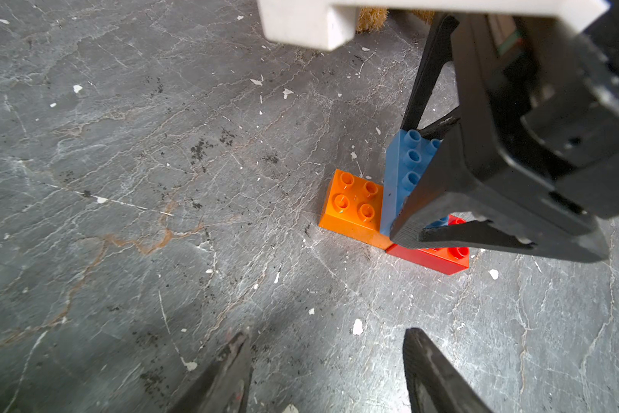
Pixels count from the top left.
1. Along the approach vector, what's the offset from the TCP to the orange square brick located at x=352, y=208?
3.0 in.
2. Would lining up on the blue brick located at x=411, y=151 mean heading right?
Yes.
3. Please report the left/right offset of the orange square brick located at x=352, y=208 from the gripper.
Right 0.5 in.
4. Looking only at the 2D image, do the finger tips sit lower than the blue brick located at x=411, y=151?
Yes.
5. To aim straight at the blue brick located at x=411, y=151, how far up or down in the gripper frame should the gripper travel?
Up 1.7 in.
